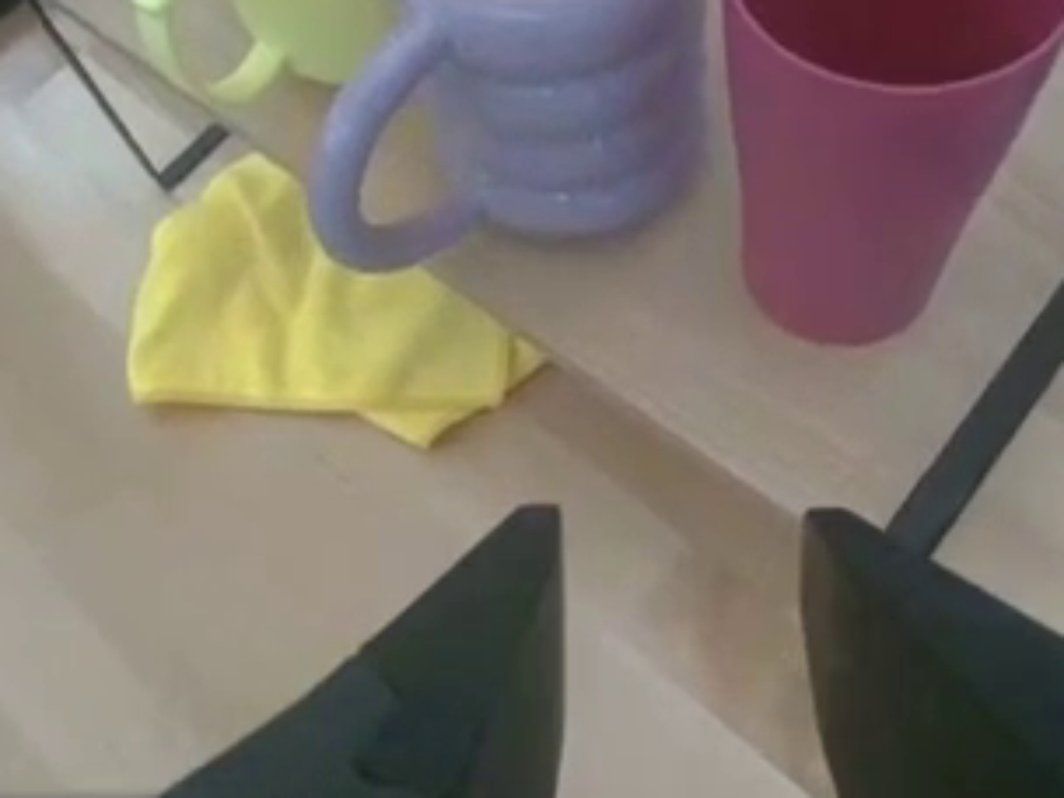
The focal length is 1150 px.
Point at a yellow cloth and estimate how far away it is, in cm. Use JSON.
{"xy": [271, 334], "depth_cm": 51.6}
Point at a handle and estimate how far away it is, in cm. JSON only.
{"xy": [372, 246], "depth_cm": 32.0}
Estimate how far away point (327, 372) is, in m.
0.507
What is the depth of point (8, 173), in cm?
58.6
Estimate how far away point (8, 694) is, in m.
0.469
